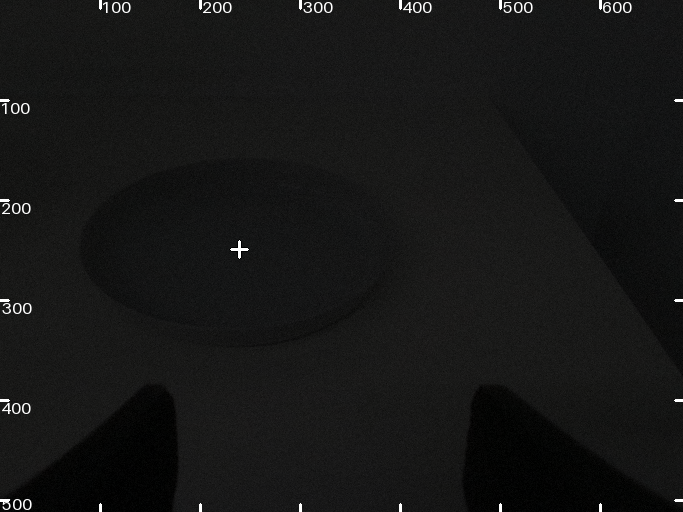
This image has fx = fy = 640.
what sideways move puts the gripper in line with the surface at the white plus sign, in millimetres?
41 mm left to line up with the surface at the white plus sign.
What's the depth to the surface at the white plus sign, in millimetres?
Estimated at 409 mm.
